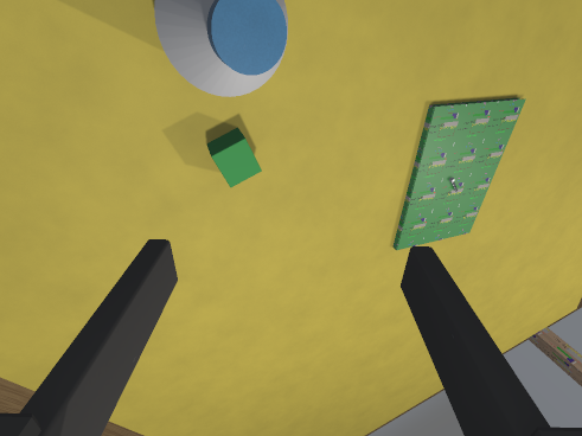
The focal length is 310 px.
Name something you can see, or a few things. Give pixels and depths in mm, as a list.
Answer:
- bottle (234, 37): 119 mm
- book (461, 156): 440 mm
- block (234, 156): 297 mm

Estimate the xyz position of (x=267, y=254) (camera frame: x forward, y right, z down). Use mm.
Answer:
(425, -33, 50)

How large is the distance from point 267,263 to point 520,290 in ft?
2.367

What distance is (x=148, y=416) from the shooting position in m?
0.529

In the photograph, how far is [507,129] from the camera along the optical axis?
0.443 m

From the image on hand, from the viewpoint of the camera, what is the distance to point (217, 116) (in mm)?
307

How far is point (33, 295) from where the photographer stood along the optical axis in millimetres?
340

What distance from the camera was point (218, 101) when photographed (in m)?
0.300

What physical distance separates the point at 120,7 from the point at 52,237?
227 millimetres

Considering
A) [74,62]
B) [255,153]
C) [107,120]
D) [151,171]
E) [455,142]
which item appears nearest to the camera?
[74,62]

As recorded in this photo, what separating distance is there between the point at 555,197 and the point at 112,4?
758 millimetres

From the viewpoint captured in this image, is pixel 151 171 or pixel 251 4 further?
pixel 151 171

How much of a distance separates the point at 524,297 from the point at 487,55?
28.01 inches

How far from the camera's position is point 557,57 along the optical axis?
416 millimetres

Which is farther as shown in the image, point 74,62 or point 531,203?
point 531,203

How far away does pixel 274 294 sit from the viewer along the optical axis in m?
0.473

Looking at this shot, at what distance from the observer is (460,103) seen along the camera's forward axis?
0.400 meters

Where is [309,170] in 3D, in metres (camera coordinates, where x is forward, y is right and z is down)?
(0.377, 0.023, -0.058)
